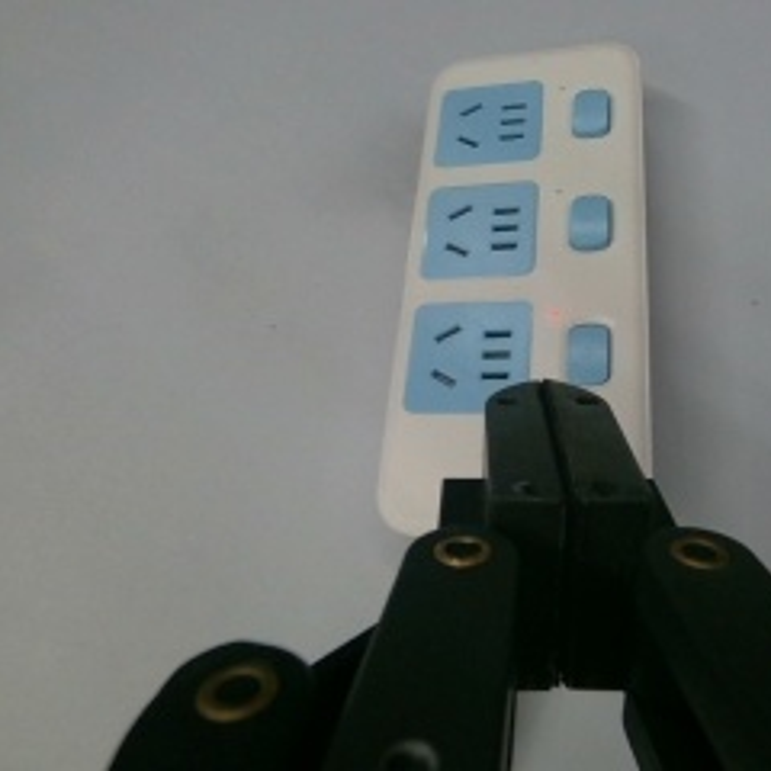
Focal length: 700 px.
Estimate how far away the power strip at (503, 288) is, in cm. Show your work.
Actual size ≈ 6.8 cm
Edge pixels: (407, 291), (645, 285)
Size in the image = √((645 - 407)² + (291 - 285)²) = 238 px
Depth = focal length × actual size / size in the image = 700 × 6.8 / 238 = 20.0 cm
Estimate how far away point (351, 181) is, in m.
0.268
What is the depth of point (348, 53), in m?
0.300
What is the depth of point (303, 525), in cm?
21.4
